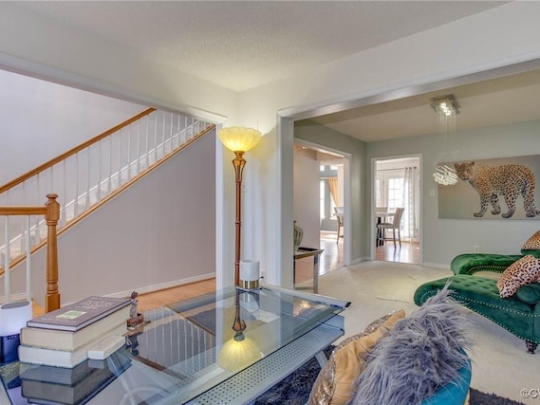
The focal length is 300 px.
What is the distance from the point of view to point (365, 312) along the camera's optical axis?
123 inches

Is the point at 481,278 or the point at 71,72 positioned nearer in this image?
the point at 71,72

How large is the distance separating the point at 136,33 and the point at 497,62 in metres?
2.51

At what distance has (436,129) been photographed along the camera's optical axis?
504 centimetres

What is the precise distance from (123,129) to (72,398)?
12.4 ft

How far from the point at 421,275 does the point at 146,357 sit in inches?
179

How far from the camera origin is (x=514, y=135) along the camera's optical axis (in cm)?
459

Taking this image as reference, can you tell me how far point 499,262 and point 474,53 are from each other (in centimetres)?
261

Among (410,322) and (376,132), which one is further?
(376,132)

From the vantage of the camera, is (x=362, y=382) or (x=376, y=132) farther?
(x=376, y=132)

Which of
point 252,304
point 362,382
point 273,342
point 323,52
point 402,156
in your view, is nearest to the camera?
point 362,382

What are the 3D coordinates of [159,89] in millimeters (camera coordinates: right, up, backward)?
(-973, 1001, -2658)

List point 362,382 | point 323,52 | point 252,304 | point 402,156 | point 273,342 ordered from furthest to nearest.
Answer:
point 402,156 > point 323,52 > point 252,304 > point 273,342 > point 362,382

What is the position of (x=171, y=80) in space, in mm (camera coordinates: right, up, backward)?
(-904, 1124, -2753)

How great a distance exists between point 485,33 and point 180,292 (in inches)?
160

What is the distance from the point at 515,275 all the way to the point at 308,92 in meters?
2.32

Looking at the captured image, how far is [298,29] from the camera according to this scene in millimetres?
2150

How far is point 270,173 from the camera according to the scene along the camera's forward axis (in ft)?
10.2

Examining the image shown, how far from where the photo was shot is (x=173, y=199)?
428 cm

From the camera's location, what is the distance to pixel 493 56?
191 centimetres

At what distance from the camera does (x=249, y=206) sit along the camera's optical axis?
3.29 m

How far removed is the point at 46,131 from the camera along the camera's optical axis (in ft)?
13.2

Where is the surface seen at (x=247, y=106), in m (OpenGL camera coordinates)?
(-0.25, 1.06, -3.30)
